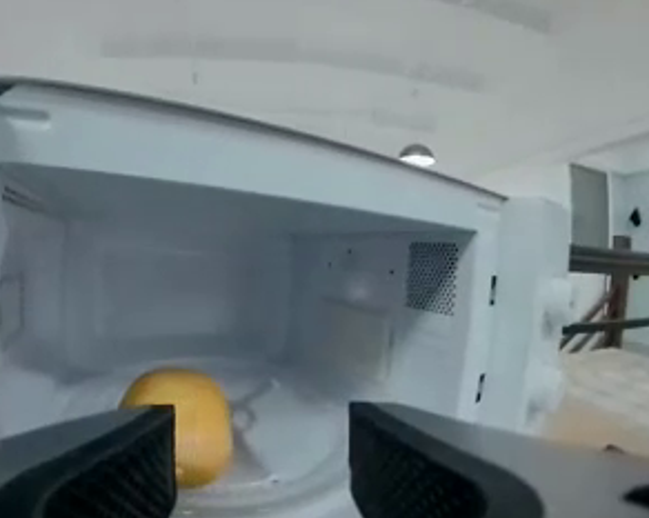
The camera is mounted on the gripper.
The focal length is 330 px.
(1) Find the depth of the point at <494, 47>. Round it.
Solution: About 360 cm.
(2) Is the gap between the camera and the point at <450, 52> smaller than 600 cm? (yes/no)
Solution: Yes.
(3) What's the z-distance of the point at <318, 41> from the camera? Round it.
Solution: About 371 cm.
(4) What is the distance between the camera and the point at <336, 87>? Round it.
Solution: About 471 cm.
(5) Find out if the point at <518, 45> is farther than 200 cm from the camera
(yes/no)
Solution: Yes.
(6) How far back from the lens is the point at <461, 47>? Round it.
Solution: About 371 cm.
